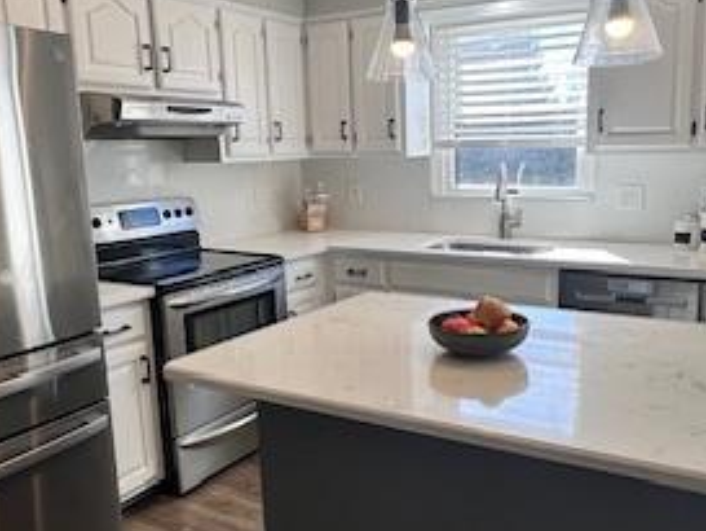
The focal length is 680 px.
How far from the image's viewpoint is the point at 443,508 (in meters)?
1.67

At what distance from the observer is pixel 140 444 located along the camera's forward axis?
9.32ft

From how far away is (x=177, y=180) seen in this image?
11.9 ft

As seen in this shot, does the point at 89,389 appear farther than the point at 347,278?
No

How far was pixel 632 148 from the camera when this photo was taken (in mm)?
3079

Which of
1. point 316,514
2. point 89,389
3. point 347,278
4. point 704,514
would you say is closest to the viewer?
point 704,514

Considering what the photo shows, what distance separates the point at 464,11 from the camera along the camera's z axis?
3609 millimetres

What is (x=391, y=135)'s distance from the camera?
3773 mm

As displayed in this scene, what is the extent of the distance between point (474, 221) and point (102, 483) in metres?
2.37

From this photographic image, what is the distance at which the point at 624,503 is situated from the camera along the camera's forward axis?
141 cm

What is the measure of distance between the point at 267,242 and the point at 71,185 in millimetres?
1763

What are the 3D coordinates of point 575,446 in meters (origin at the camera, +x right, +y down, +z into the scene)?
(0.41, 0.34, 1.21)

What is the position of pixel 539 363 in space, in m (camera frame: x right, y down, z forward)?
(0.48, 0.25, 1.70)

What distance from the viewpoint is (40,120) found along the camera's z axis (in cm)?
215

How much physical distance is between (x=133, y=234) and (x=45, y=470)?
1.37 meters

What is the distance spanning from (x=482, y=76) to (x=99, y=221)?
84.5 inches

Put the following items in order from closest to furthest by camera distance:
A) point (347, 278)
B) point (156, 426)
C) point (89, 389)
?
point (89, 389), point (156, 426), point (347, 278)

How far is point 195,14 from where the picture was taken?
332cm

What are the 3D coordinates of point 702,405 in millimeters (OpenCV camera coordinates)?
(741, 297, 1374)

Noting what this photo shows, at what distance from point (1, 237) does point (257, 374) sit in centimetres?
95

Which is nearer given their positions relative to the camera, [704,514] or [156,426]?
[704,514]

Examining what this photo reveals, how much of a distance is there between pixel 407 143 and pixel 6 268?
7.40 ft

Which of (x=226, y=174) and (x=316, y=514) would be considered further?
(x=226, y=174)
